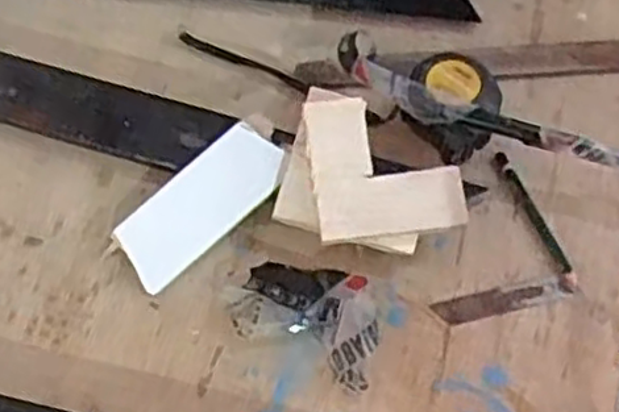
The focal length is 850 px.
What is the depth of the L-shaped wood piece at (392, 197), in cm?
53.0
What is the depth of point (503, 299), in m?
0.536
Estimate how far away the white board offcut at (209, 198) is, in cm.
54.2
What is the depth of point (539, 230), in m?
0.550
